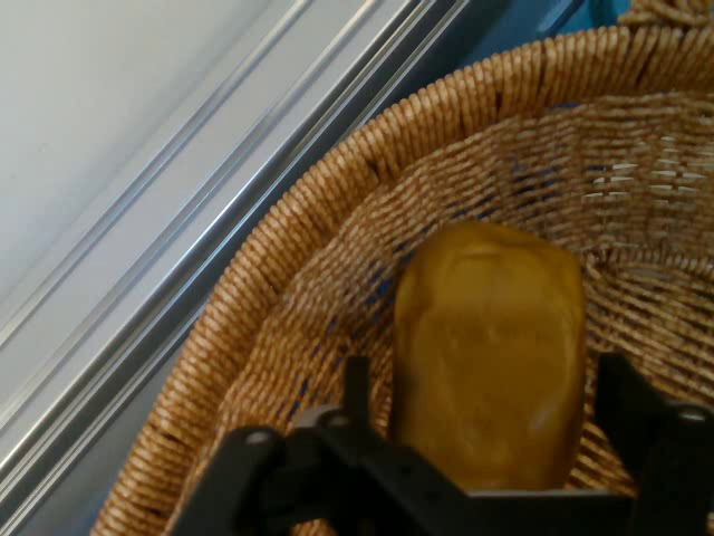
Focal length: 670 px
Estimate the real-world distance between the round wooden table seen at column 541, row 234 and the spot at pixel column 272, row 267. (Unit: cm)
There isn't a round wooden table in this view.
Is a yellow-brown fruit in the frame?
Yes.
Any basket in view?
Yes.
